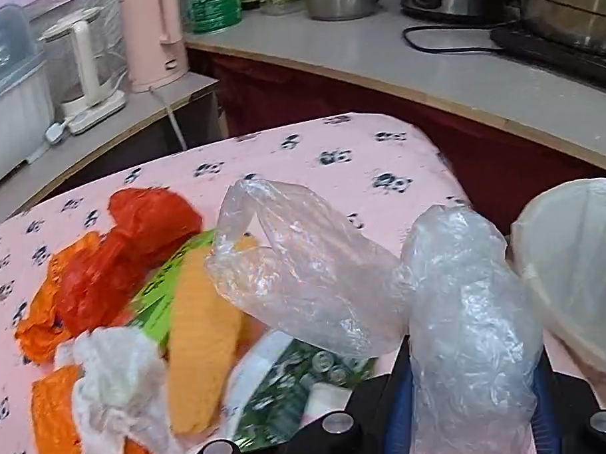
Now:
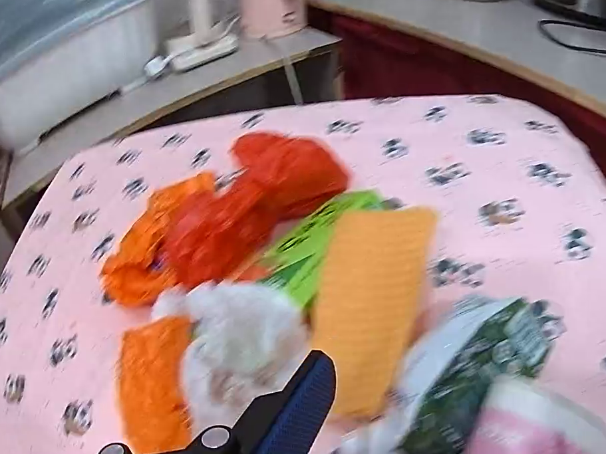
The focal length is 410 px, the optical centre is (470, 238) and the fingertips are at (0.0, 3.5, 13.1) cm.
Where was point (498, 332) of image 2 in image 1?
[312, 344]
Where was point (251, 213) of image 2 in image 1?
[117, 265]
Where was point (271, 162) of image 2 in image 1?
[129, 215]
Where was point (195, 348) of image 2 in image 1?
[78, 389]
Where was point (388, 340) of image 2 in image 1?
[217, 361]
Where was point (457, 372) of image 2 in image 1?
[275, 384]
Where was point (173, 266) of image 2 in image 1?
[66, 322]
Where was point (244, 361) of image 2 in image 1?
[116, 395]
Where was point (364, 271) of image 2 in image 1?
[204, 303]
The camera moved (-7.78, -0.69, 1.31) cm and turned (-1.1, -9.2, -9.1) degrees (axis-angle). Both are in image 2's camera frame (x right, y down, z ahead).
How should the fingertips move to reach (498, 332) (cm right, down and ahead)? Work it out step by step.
Match in image 1: (312, 344)
Lens distortion: too large to triangulate
Depth by eye ≈ 22.0 cm
Right of the camera = (x − centre x) × depth ÷ focal length = (498 − 470) × 22.0 ÷ 410 = 1.5 cm
Down from the camera = (y − centre y) × depth ÷ focal length = (332 − 238) × 22.0 ÷ 410 = 5.0 cm
Offset = (right, down, depth) − fingertips = (1.5, 5.0, 22.0) − (0.0, 3.5, 13.1) = (1.5, 1.5, 8.9) cm
Between the fingers? no
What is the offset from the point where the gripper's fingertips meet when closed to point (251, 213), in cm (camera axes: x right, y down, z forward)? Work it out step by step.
Match in image 1: (117, 265)
Lens distortion: too large to triangulate
Depth by eye ≈ 25.3 cm
Right of the camera ≈ -15.0 cm
Down from the camera ≈ -1.7 cm
Offset = (right, down, depth) − fingertips = (-15.0, -1.7, 25.3) − (0.0, 3.5, 13.1) = (-15.0, -5.2, 12.2) cm
Between the fingers? no
